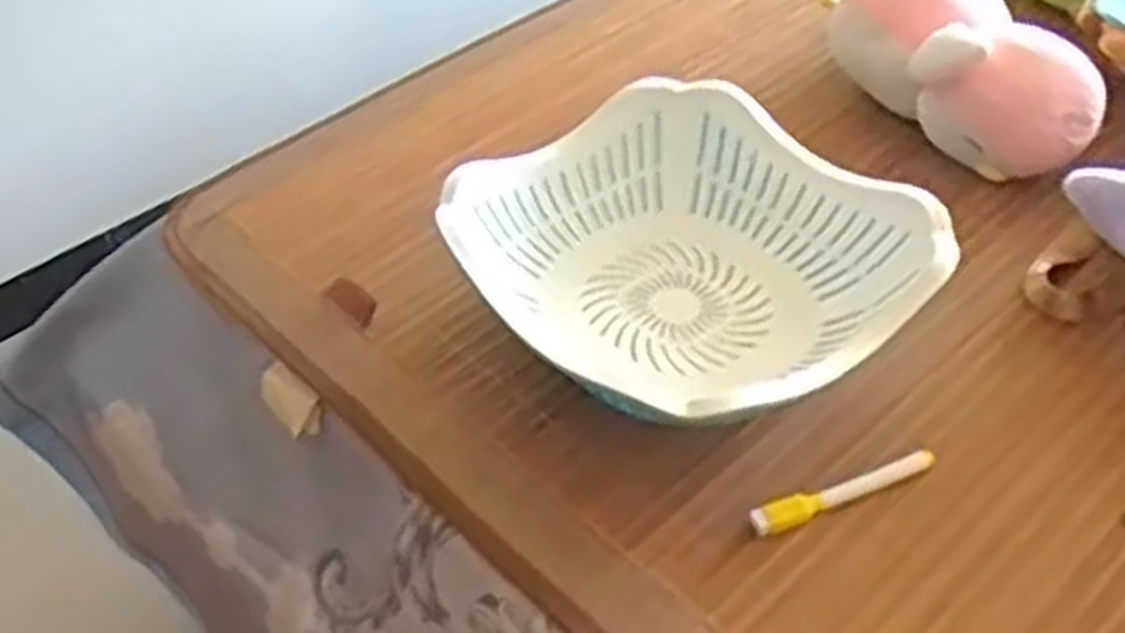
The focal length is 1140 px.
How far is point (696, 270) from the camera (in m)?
0.684
